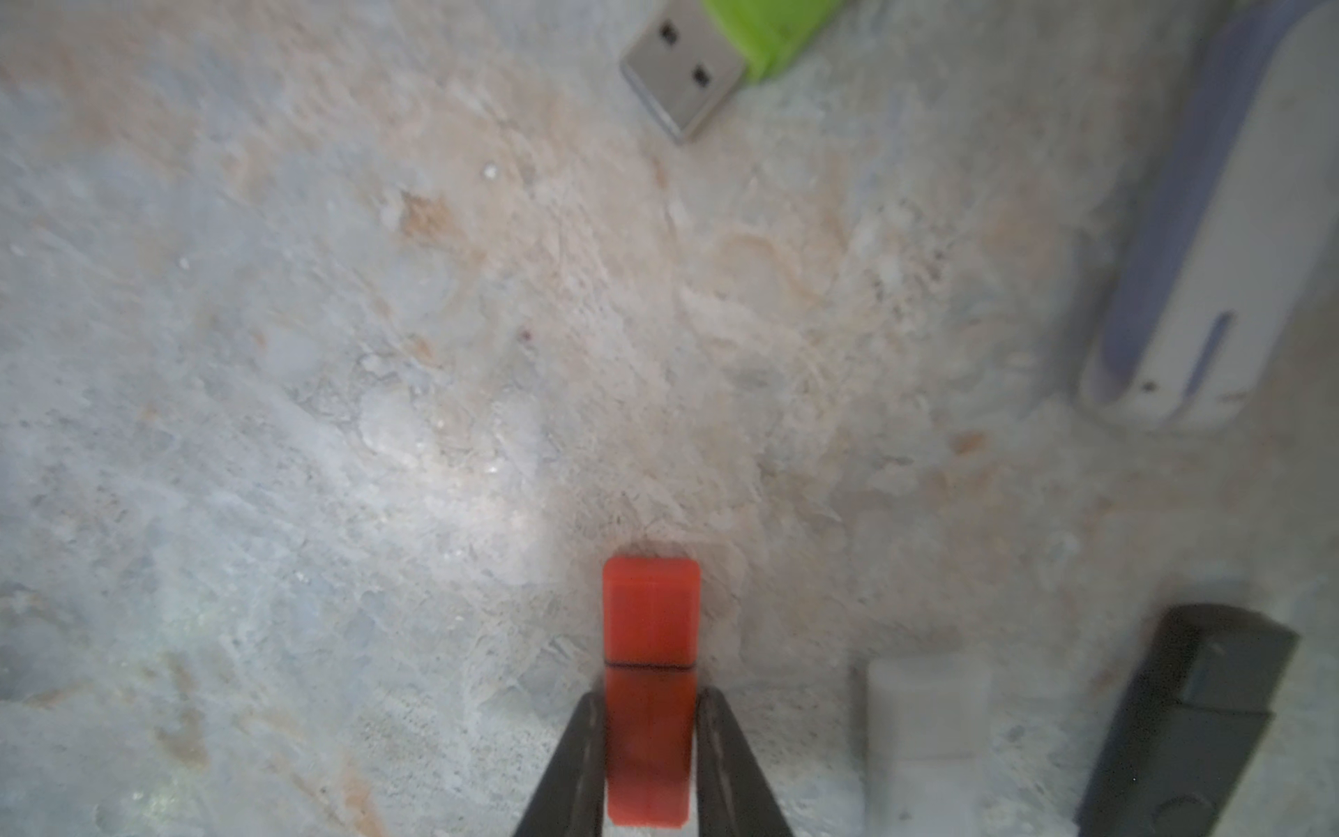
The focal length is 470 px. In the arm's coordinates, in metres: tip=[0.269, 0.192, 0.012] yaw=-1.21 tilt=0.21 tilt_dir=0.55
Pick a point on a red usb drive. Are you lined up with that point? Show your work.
Red usb drive: at (650, 739)
Going straight down, the gripper lands at: (653, 711)
Offset right in the picture ≈ 0.000 m
Offset up in the picture ≈ 0.002 m
Picture right, in the arm's axes = (cos(yaw), sin(yaw)) = (cos(-1.21), sin(-1.21)) = (0.353, -0.936)
Picture up, in the arm's axes = (-sin(yaw), cos(yaw)) = (0.936, 0.353)
Move = offset right · picture right + offset up · picture up = 0.000 · (0.353, -0.936) + 0.002 · (0.936, 0.353) = (0.002, 0.001) m
Goal = tip + move = (0.269, 0.192) + (0.002, 0.001) = (0.271, 0.193) m
Distance to move = √(0.002² + 0.001²) = 0.002 m
Lined up (within 0.02 m)? 0.002 < 0.02, so yes
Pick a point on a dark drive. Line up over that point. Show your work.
Dark drive: at (1188, 725)
Going straight down, the gripper lands at: (653, 711)
Offset right in the picture ≈ 0.096 m
Offset up in the picture ≈ 0.007 m (measured parallel to the ground, though from here the point appears below the landing spot)
Picture right, in the arm's axes = (cos(yaw), sin(yaw)) = (cos(-1.21), sin(-1.21)) = (0.353, -0.936)
Picture up, in the arm's axes = (-sin(yaw), cos(yaw)) = (0.936, 0.353)
Move = offset right · picture right + offset up · picture up = 0.096 · (0.353, -0.936) + 0.007 · (0.936, 0.353) = (0.040, -0.087) m
Goal = tip + move = (0.269, 0.192) + (0.040, -0.087) = (0.309, 0.105) m
Distance to move = √(0.040² + (-0.087)²) = 0.096 m
Lined up before moving (within 0.02 m)? 0.096 ≥ 0.02, so no
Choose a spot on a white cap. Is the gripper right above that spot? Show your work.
White cap: at (927, 730)
Going straight down, the gripper lands at: (653, 711)
Offset right in the picture ≈ 0.056 m
Offset up in the picture ≈ -0.003 m
Picture right, in the arm's axes = (cos(yaw), sin(yaw)) = (cos(-1.21), sin(-1.21)) = (0.353, -0.936)
Picture up, in the arm's axes = (-sin(yaw), cos(yaw)) = (0.936, 0.353)
Move = offset right · picture right + offset up · picture up = 0.056 · (0.353, -0.936) + (-0.003) · (0.936, 0.353) = (0.017, -0.053) m
Goal = tip + move = (0.269, 0.192) + (0.017, -0.053) = (0.286, 0.139) m
Distance to move = √(0.017² + (-0.053)²) = 0.056 m
Lined up (within 0.02 m)? 0.056 ≥ 0.02, so no
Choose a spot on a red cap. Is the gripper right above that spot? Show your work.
Red cap: at (650, 608)
Going straight down, the gripper lands at: (653, 711)
Offset right in the picture ≈ -0.001 m
Offset up in the picture ≈ 0.026 m
Picture right, in the arm's axes = (cos(yaw), sin(yaw)) = (cos(-1.21), sin(-1.21)) = (0.353, -0.936)
Picture up, in the arm's axes = (-sin(yaw), cos(yaw)) = (0.936, 0.353)
Move = offset right · picture right + offset up · picture up = -0.001 · (0.353, -0.936) + 0.026 · (0.936, 0.353) = (0.024, 0.010) m
Goal = tip + move = (0.269, 0.192) + (0.024, 0.010) = (0.293, 0.202) m
Distance to move = √(0.024² + 0.010²) = 0.026 m
Lined up (within 0.02 m)? 0.026 ≥ 0.02, so no
